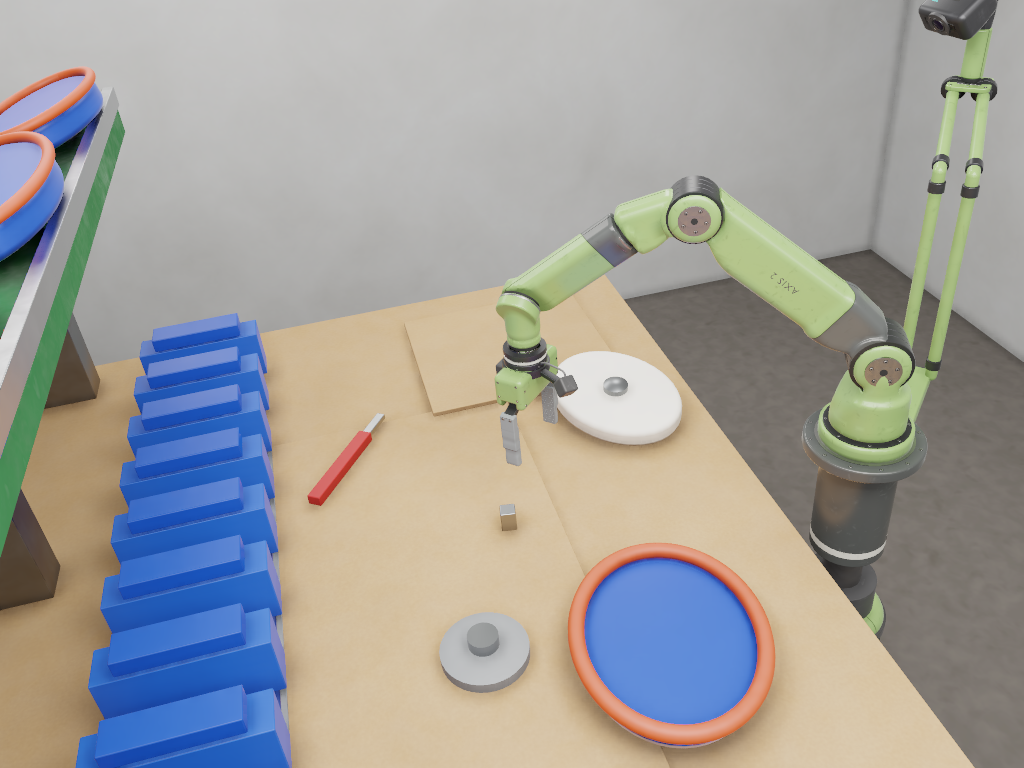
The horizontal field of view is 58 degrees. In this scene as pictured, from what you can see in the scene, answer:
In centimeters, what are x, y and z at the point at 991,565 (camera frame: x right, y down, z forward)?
(121.3, 45.9, 232.7)

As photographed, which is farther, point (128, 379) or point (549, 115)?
point (549, 115)

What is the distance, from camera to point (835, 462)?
4.214ft

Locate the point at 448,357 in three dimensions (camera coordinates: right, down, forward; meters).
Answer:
(-0.126, -0.053, 1.828)

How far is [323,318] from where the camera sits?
10.818 feet

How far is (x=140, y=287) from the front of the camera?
3067mm

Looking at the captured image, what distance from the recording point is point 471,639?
3.935 feet

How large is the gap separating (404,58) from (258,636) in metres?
2.185

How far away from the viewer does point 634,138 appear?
3222 mm

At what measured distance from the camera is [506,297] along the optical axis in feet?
4.142

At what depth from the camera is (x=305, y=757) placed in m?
1.122

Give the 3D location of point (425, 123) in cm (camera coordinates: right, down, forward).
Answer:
(-28.3, -85.2, 300.9)

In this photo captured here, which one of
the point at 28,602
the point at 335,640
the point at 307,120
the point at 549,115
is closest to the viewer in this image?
the point at 335,640

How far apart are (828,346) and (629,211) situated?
0.325 metres

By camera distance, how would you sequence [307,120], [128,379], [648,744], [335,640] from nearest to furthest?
[648,744] → [335,640] → [128,379] → [307,120]

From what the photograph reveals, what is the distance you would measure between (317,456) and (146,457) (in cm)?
28.8

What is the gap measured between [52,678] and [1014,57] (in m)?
2.982

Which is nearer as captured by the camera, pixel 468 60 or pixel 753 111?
pixel 468 60

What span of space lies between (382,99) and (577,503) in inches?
74.92

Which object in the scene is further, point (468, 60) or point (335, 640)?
point (468, 60)

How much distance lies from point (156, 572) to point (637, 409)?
2.652ft

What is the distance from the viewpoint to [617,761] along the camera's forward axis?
1.083 meters

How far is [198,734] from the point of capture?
1019 mm
